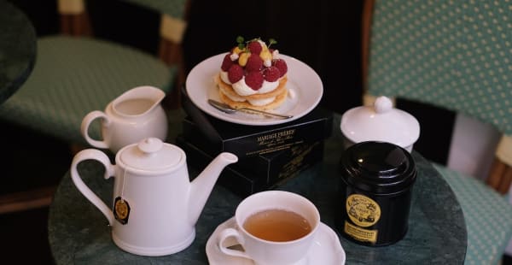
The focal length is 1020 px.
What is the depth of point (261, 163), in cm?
119.0
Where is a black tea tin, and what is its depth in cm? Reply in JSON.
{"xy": [375, 192], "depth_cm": 109.5}
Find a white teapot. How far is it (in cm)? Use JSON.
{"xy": [151, 196], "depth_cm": 107.3}
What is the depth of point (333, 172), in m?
1.272
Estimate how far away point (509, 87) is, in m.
1.431
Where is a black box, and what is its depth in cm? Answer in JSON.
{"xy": [256, 135], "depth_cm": 117.8}
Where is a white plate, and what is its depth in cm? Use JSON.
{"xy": [291, 106], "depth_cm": 124.7}
